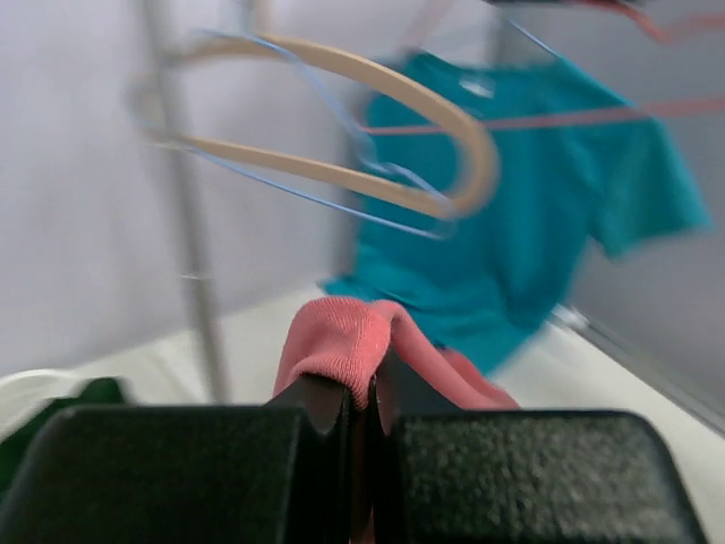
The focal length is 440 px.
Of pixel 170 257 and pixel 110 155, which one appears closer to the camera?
pixel 110 155

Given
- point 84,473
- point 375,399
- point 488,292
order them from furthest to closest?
1. point 488,292
2. point 375,399
3. point 84,473

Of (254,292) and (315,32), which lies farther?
(254,292)

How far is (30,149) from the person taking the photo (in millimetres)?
507

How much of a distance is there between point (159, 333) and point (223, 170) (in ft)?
0.962

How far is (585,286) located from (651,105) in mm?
318

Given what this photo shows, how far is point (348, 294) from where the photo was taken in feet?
2.573

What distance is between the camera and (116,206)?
0.591 metres

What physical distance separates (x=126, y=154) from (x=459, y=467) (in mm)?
640

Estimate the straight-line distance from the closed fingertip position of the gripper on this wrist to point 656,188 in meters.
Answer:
0.507

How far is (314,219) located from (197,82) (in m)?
0.296

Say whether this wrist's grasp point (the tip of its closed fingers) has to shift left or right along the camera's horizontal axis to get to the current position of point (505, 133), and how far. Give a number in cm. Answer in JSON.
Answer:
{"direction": "right", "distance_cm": 18.9}

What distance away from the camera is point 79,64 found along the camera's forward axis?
1.619 ft

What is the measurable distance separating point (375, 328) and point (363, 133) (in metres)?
0.653

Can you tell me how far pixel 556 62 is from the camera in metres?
0.507

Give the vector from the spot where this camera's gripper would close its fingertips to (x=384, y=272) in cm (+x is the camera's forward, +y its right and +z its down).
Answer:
(65.4, 4.0, -1.7)

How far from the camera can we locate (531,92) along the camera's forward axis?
53.6 centimetres

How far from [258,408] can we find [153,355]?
0.701 metres

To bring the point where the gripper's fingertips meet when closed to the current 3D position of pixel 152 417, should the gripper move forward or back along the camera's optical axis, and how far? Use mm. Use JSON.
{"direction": "back", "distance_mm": 116}

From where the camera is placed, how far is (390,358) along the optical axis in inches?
4.12

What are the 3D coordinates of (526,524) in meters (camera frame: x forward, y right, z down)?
(0.028, 0.011, 0.016)

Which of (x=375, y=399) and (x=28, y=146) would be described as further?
(x=28, y=146)

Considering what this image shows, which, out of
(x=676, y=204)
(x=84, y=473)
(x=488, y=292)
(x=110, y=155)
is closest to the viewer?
(x=84, y=473)

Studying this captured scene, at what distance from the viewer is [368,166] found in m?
0.753

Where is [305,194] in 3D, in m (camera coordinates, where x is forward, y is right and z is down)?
(0.729, -0.095, -0.128)

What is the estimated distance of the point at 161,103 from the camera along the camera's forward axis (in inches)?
13.72

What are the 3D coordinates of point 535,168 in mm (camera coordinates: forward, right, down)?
(586, 230, -138)
